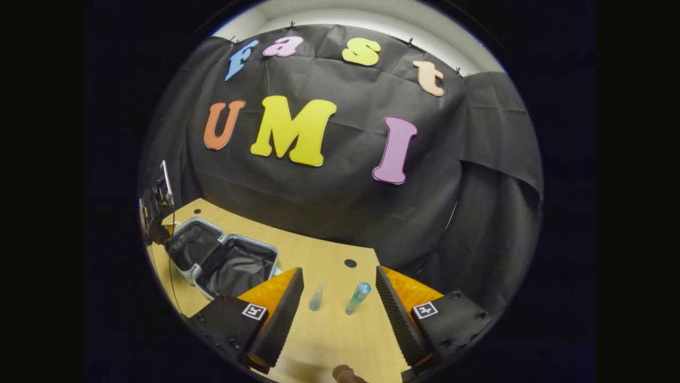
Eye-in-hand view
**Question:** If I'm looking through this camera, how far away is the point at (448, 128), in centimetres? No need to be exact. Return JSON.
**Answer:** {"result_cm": 63}

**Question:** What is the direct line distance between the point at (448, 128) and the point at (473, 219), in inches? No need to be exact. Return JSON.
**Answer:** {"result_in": 20}

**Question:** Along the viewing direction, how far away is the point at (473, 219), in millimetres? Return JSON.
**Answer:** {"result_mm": 659}

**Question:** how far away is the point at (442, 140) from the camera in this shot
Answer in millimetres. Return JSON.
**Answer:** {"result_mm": 650}

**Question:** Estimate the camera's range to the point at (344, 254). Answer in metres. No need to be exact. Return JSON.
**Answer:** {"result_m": 0.75}

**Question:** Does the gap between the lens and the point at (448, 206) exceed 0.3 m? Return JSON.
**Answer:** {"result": true}

